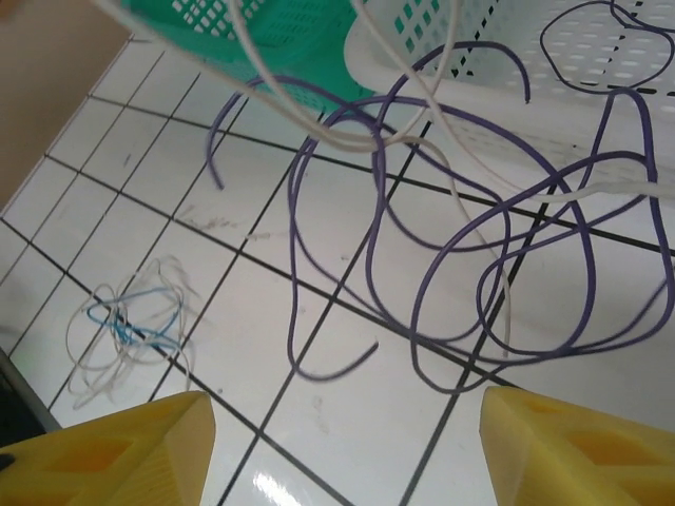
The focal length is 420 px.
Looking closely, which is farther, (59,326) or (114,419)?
(59,326)

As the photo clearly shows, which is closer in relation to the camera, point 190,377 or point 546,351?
point 546,351

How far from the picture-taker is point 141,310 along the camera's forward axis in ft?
1.188

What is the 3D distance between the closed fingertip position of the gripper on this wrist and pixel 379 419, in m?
0.163

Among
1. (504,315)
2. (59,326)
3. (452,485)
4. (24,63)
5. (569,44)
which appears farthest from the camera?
(24,63)

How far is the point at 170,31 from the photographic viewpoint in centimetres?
31.5

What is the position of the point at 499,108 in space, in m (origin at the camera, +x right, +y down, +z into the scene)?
(0.067, -0.062, 0.171)

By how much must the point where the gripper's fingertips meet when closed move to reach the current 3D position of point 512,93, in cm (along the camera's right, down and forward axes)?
(7.1, -10.3, 7.9)

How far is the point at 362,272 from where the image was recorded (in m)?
0.287

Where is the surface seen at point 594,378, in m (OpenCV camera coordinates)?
(0.129, 0.061, 0.208)

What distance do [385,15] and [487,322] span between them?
0.594 ft

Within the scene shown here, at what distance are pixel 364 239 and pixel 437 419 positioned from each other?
0.127 meters

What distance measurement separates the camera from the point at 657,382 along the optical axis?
0.197 meters

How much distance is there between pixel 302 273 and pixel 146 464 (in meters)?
0.244

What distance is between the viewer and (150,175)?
0.436 meters

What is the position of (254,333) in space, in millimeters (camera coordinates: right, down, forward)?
(-60, 55, 303)

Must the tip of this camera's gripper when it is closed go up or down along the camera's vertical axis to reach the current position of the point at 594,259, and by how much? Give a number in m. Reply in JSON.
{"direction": "up", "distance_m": 0.033}

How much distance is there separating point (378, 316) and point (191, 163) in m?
0.261

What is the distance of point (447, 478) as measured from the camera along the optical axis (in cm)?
21.7

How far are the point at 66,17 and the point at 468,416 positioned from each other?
0.724m

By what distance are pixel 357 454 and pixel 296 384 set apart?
0.195 feet

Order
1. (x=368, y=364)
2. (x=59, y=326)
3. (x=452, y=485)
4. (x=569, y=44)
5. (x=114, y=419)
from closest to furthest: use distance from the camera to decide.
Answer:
(x=114, y=419)
(x=452, y=485)
(x=368, y=364)
(x=569, y=44)
(x=59, y=326)

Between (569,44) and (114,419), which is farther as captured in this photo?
(569,44)

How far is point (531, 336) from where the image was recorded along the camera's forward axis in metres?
0.227

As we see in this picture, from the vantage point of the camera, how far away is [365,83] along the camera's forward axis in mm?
211

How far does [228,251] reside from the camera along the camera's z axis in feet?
1.136

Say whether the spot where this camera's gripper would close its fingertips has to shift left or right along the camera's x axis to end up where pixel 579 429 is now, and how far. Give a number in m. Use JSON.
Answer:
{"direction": "right", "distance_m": 0.039}
